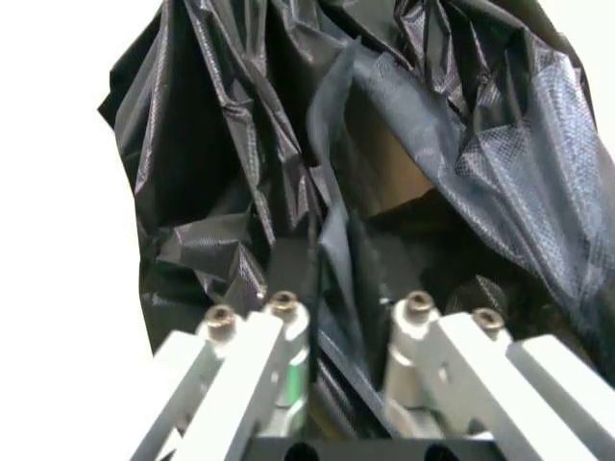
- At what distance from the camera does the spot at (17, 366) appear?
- 11.6 inches
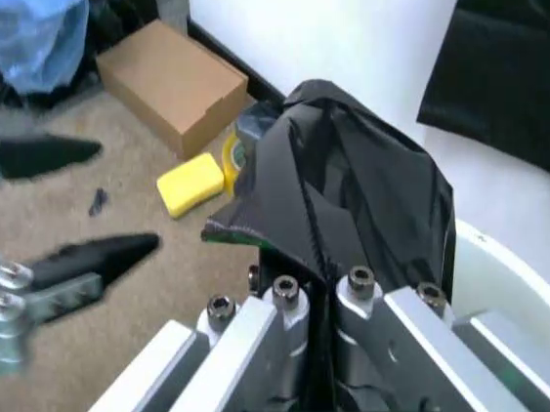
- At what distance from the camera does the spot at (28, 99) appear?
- 26.2 inches
